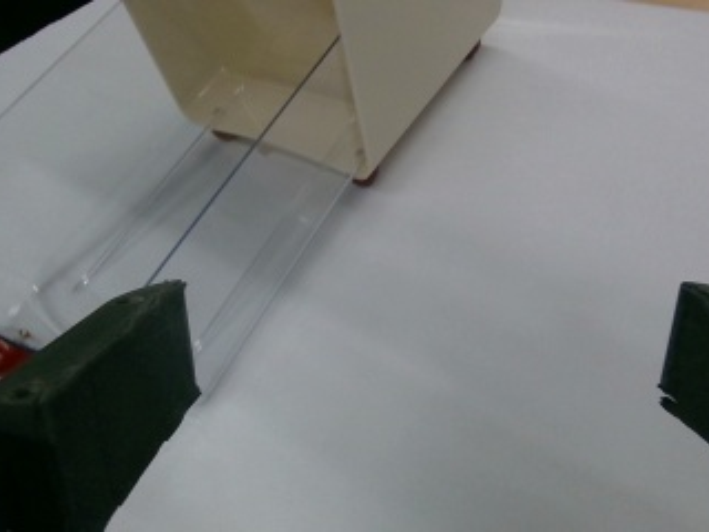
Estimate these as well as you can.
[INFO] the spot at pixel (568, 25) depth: 30 cm
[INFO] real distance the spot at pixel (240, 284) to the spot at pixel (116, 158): 14 cm
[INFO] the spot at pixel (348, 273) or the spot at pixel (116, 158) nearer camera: the spot at pixel (348, 273)
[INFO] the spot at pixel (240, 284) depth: 22 cm
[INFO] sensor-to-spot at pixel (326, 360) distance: 19 cm
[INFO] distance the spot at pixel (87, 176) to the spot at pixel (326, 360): 20 cm
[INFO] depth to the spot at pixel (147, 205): 26 cm
